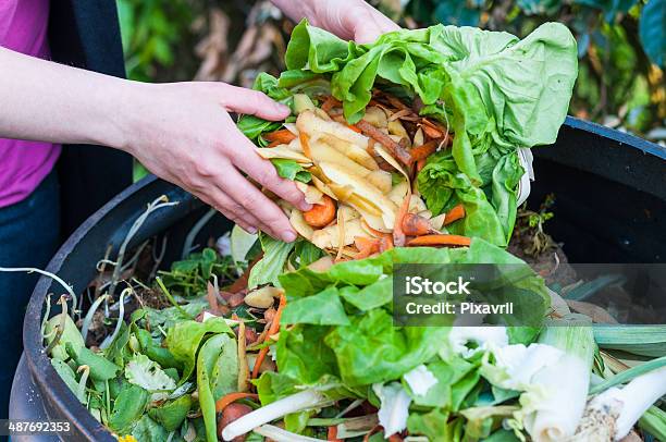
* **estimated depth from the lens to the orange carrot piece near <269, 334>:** 979 mm
